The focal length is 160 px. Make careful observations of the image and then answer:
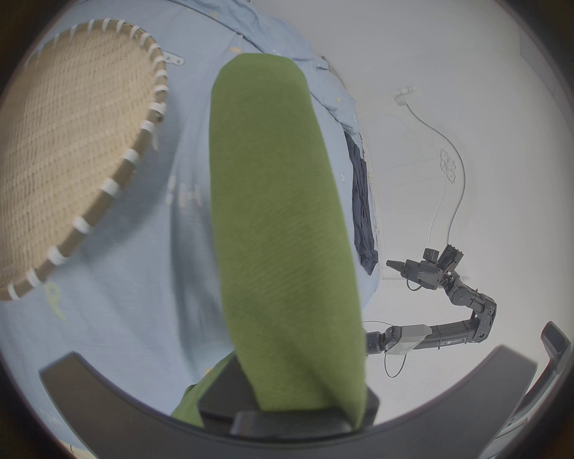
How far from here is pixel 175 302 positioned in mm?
138

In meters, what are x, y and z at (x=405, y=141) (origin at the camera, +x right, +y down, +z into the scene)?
(0.820, -0.606, 0.812)

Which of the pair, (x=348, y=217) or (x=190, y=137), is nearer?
(x=190, y=137)

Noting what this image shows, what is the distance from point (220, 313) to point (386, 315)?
1.11 metres

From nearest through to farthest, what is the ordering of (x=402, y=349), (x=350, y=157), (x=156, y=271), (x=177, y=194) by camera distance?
(x=156, y=271) < (x=177, y=194) < (x=402, y=349) < (x=350, y=157)

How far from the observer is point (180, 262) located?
0.15 m

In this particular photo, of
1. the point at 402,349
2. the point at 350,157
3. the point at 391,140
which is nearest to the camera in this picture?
the point at 402,349

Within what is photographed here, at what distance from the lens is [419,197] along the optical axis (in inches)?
30.48

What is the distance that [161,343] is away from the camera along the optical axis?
11.5 centimetres

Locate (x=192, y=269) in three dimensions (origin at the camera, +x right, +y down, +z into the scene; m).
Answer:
(-0.108, 0.045, 0.159)

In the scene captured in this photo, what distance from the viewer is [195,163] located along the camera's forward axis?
0.560 feet

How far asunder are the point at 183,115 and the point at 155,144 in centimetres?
6.1

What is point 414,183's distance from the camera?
0.79m

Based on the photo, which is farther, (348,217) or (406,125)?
(406,125)

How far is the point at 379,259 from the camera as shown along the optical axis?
3.056 feet

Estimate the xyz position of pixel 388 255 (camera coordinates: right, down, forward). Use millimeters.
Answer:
(668, 169, 897)

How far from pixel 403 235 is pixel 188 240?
1.09 meters

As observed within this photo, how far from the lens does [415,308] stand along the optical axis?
72.4 centimetres

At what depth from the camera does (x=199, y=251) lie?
167mm

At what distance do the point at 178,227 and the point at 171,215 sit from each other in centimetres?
1.6

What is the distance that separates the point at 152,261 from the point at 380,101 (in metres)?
1.59

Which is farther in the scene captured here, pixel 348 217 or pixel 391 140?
pixel 391 140

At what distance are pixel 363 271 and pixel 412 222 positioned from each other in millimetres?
522
